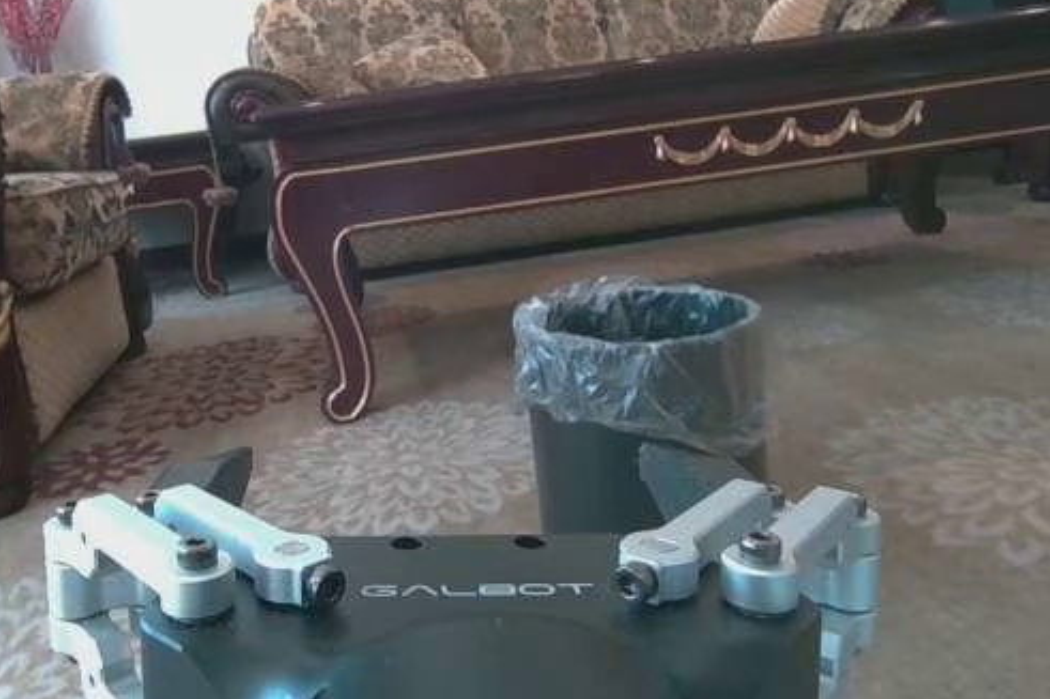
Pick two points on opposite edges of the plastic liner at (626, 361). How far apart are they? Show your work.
Actual size ≈ 21.2 cm
Edges: (516, 349), (763, 376)
Size in pixels = √((763 - 516)² + (376 - 349)²) = 248 px
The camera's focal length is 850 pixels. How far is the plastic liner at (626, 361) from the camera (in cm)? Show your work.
Distance from the camera = focal length × actual size / size in pixels = 850 × 21.2 / 248 = 72.7 cm
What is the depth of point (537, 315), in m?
0.832
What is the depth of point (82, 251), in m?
1.441
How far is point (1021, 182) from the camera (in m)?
2.640
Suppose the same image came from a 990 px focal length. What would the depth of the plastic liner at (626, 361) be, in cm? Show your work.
Distance from the camera = focal length × actual size / size in pixels = 990 × 21.2 / 248 = 84.6 cm
